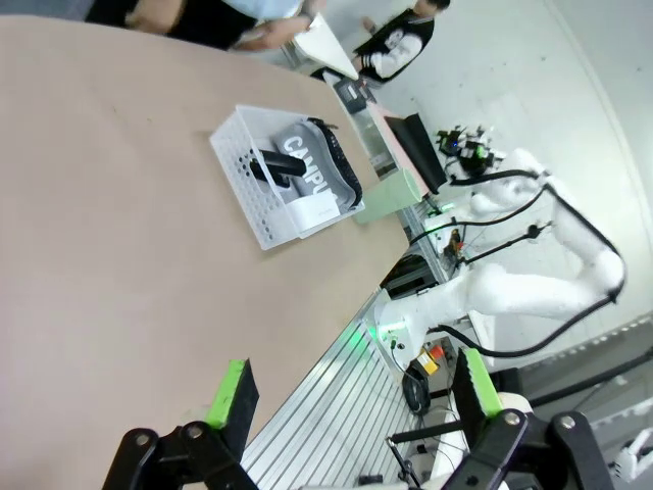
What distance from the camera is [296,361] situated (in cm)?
50.9

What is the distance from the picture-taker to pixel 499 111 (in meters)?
2.565

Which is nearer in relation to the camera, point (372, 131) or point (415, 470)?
point (415, 470)

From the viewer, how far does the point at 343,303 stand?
67.8 cm

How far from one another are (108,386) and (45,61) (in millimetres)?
379

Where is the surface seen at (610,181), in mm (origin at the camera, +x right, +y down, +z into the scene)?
(2282, -557, 2313)

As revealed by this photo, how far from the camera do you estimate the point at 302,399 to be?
0.685 m

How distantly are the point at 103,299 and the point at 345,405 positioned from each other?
62.6cm

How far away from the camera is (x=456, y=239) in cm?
223.2

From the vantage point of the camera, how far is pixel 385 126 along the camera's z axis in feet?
6.338

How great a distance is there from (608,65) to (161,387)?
10.773 feet

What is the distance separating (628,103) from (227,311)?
10.457 ft

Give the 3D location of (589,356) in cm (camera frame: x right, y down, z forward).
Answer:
(232.4, 93.9, 259.6)

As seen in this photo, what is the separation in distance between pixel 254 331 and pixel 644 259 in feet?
11.079

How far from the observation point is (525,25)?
220.9cm

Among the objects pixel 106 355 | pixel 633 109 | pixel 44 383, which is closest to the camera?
pixel 44 383

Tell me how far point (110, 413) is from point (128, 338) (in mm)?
77

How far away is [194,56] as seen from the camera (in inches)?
22.56

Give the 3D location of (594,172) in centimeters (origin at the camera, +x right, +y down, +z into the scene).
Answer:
(213.4, -62.6, 235.8)

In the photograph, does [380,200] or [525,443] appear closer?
[525,443]

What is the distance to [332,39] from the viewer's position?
1524 millimetres

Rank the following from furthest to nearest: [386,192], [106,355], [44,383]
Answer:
[386,192] → [106,355] → [44,383]

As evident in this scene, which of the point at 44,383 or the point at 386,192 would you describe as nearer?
the point at 44,383
